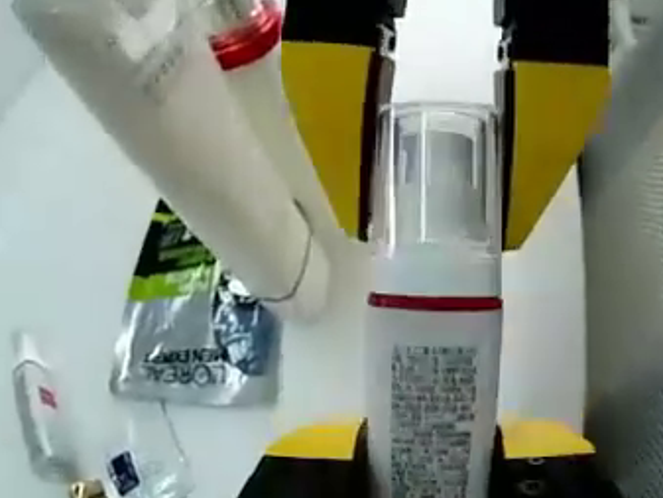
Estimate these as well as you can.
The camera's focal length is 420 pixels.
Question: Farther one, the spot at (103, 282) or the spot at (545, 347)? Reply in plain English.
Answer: The spot at (103, 282), it's more distant.

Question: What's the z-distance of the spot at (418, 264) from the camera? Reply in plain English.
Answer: 7.8 cm.

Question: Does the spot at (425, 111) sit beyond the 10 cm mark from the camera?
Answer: nope

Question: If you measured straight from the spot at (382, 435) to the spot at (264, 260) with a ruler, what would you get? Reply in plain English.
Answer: About 9.5 cm, straight-line.

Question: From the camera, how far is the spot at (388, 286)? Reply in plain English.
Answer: The spot at (388, 286) sits about 8.0 cm away.

